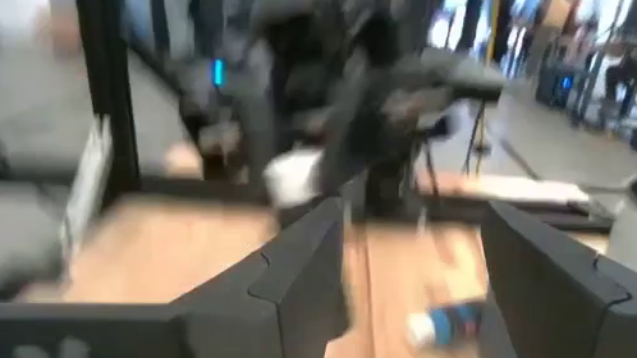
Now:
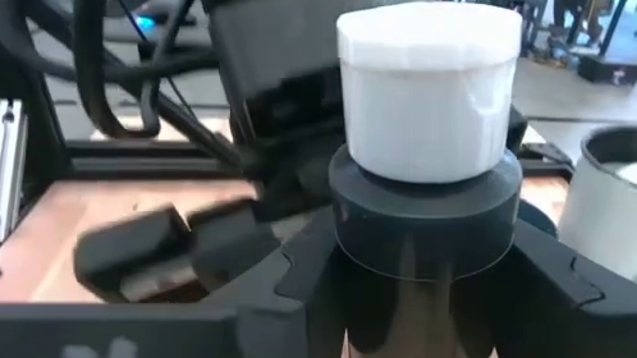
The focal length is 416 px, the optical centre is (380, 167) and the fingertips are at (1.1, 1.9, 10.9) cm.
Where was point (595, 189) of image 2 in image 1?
[635, 232]
